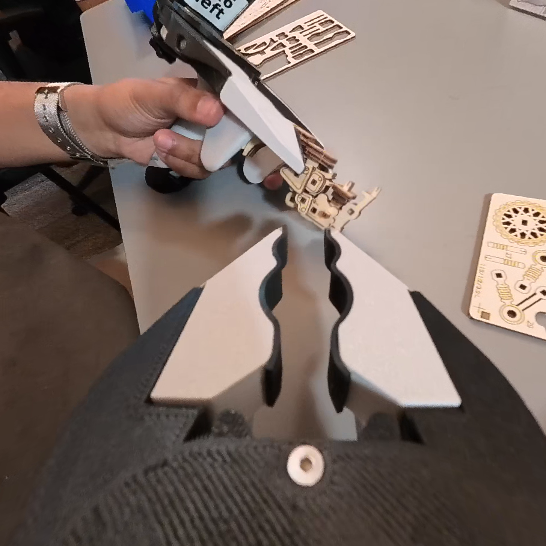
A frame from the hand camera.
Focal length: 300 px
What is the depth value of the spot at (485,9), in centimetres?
27 cm
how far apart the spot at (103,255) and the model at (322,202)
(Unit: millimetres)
289 mm
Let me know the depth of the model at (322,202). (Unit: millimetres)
168 mm
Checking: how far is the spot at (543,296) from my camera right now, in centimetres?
15 cm
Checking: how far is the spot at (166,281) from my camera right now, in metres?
0.23 m
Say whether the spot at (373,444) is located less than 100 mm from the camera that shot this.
Yes
